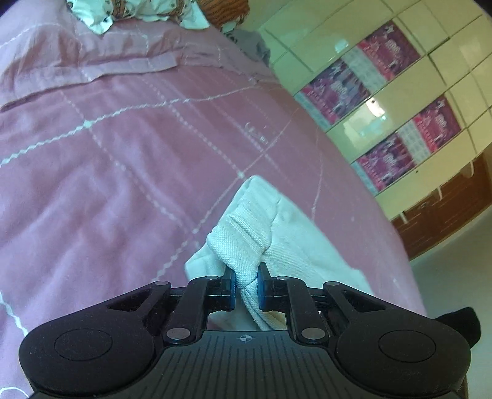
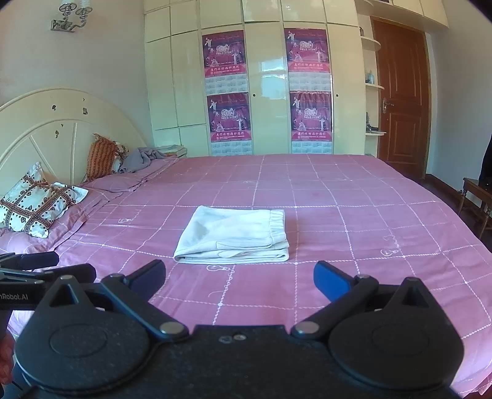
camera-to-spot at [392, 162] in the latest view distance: 2288 millimetres
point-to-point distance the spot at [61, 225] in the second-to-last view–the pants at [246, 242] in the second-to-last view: 129 millimetres
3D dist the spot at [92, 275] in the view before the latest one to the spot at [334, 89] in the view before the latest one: 1875 millimetres
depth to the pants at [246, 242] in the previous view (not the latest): 162 millimetres
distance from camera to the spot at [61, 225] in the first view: 114 millimetres
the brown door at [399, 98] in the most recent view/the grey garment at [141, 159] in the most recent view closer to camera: the grey garment
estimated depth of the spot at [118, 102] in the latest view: 1497 millimetres
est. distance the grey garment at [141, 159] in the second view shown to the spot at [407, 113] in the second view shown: 2803 millimetres
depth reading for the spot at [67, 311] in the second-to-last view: 90 millimetres
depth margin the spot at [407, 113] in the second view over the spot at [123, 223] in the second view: 1222 millimetres
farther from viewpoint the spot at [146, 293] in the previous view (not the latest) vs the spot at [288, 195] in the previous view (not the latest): the spot at [288, 195] in the previous view (not the latest)
